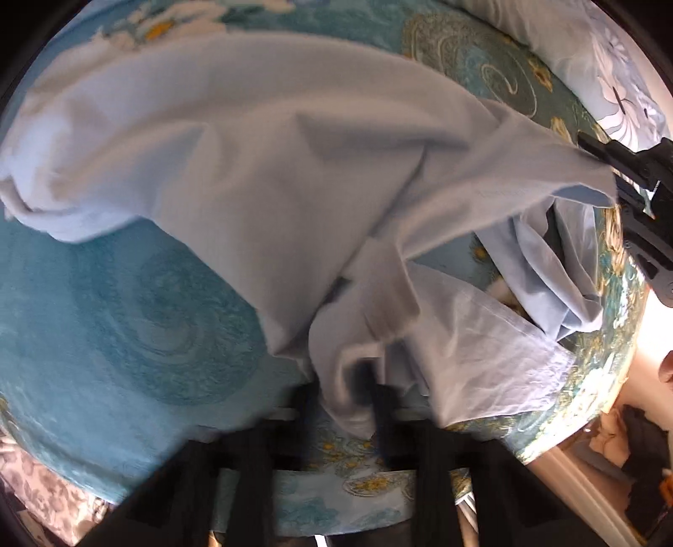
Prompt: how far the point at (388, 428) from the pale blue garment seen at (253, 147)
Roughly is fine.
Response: 0.11 meters

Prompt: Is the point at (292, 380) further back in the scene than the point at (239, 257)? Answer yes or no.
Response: yes

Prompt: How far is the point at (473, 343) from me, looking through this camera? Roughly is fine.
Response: 0.13 meters

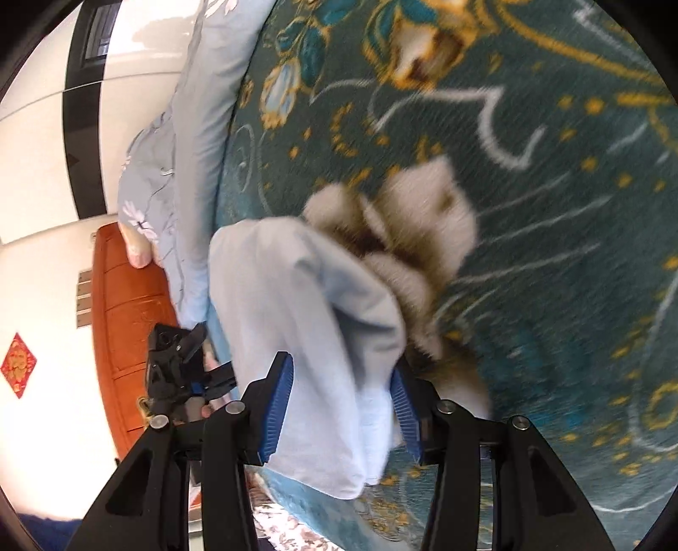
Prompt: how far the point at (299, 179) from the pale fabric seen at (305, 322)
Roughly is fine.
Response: 0.11 meters

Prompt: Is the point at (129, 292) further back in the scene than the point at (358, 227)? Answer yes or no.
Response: yes

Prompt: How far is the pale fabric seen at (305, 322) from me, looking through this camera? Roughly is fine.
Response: 0.12 meters

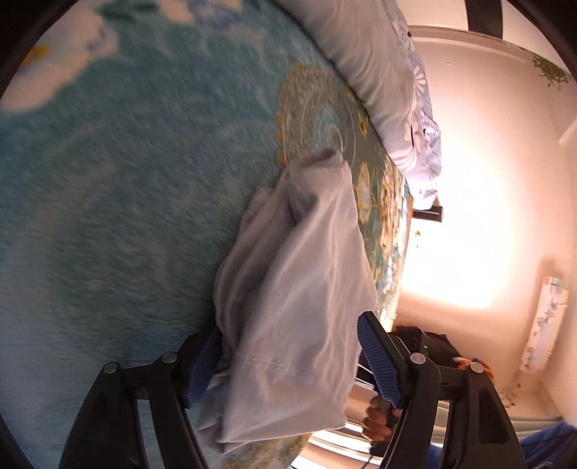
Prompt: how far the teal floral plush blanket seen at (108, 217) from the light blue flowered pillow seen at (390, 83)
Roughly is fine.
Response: 0.31 meters

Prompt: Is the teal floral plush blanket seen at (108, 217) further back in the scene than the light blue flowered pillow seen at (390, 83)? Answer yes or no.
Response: no

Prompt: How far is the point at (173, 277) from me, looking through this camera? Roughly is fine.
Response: 0.09 meters

